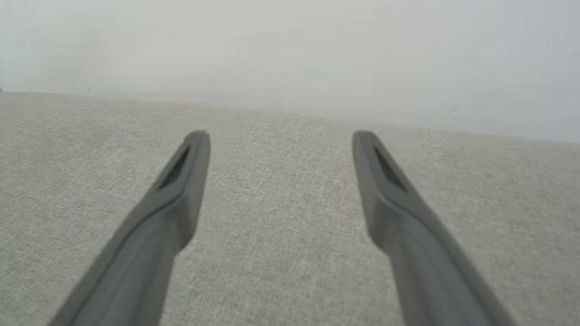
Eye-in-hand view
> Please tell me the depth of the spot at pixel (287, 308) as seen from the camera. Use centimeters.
Approximately 17.8 centimetres.
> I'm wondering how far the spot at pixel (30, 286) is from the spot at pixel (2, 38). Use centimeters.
Approximately 73.7 centimetres.
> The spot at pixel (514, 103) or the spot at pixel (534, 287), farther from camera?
My answer is the spot at pixel (514, 103).
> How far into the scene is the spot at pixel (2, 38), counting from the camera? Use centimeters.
It's roughly 68.1 centimetres from the lens.
